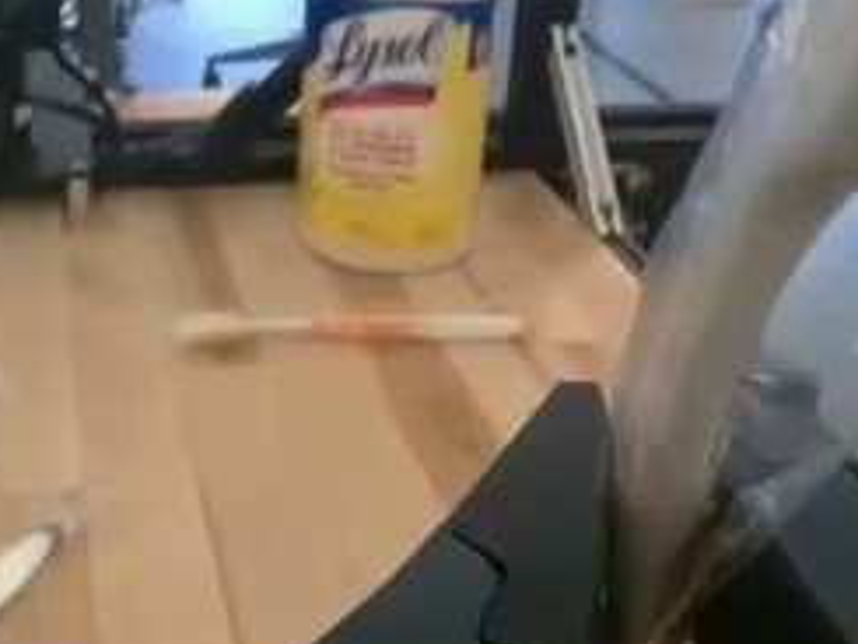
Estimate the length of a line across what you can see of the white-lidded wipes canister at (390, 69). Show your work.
True size ≈ 9.4 cm
Opposite edges: (314, 64), (488, 77)
Size in the image = √((488 - 314)² + (77 - 64)²) = 174 px
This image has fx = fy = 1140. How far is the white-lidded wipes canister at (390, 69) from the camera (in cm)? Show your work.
Depth = focal length · true size / size in the image = 1140 · 9.4 / 174 = 61.6 cm
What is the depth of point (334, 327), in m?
0.582
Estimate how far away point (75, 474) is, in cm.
46.3
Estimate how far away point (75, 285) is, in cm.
60.3
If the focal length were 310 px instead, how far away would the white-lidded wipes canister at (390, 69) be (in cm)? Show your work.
Depth = focal length · true size / size in the image = 310 · 9.4 / 174 = 16.7 cm
